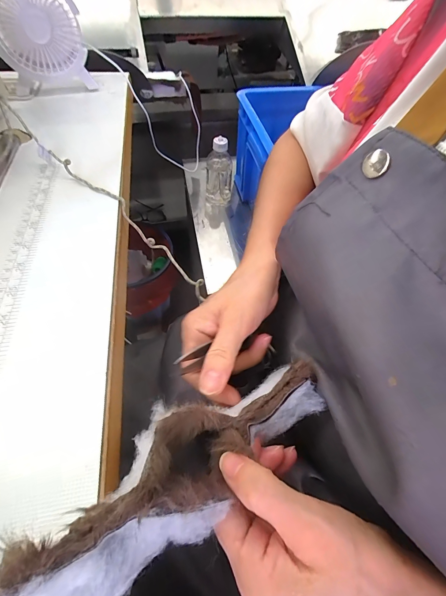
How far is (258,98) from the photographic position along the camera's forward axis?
622mm

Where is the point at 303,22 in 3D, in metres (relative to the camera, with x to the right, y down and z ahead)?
(0.248, -0.844, 0.867)

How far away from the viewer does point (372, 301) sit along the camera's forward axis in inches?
5.65

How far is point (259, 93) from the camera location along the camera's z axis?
0.61 metres

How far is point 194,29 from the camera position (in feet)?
2.42

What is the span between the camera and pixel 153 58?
7.168 ft

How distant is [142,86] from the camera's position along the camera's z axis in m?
0.57

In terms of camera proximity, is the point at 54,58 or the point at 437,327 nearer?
the point at 437,327

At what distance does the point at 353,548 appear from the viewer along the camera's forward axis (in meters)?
0.14

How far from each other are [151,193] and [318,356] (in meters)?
1.04

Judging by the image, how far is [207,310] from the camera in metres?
0.22

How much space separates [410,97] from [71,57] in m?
0.46

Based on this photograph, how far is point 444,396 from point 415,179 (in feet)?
0.35

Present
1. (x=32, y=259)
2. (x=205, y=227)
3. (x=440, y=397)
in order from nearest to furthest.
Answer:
(x=440, y=397)
(x=32, y=259)
(x=205, y=227)

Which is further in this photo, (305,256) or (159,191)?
(159,191)

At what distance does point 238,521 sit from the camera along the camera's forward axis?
0.519 feet

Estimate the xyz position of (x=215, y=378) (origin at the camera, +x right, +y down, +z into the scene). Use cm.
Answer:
(-0.4, 5.2, 19.5)

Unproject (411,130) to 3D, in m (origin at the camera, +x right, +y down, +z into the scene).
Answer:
(0.104, -0.093, 0.157)

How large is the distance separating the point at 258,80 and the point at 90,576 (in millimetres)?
2877

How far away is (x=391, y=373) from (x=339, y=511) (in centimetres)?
7.6

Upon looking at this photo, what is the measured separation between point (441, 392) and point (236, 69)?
106.11 inches

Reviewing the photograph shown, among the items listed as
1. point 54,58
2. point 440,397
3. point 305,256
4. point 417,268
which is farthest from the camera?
point 54,58

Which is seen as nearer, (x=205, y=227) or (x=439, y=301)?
(x=439, y=301)
